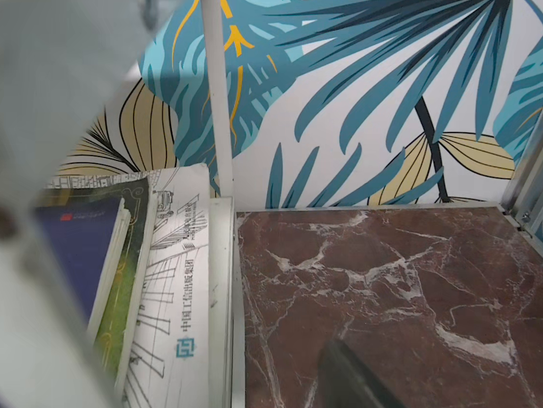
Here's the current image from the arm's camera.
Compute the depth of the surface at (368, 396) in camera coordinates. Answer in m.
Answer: around 0.081 meters
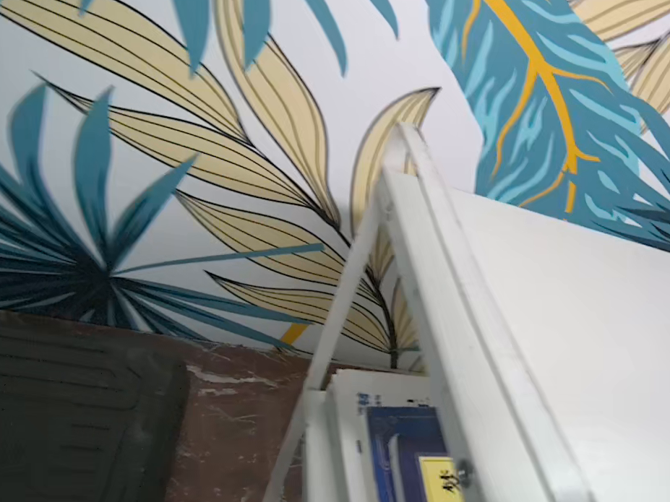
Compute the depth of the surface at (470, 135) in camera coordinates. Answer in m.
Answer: around 0.496 meters
